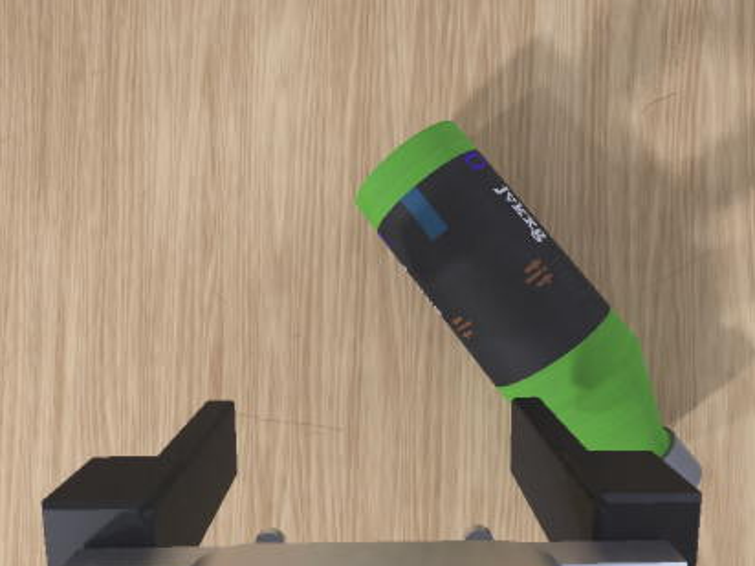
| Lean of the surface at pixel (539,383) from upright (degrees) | 65 deg |
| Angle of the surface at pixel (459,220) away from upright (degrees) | 85 deg |
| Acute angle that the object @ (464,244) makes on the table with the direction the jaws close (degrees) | 53 deg |
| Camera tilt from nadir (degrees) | 13 deg |
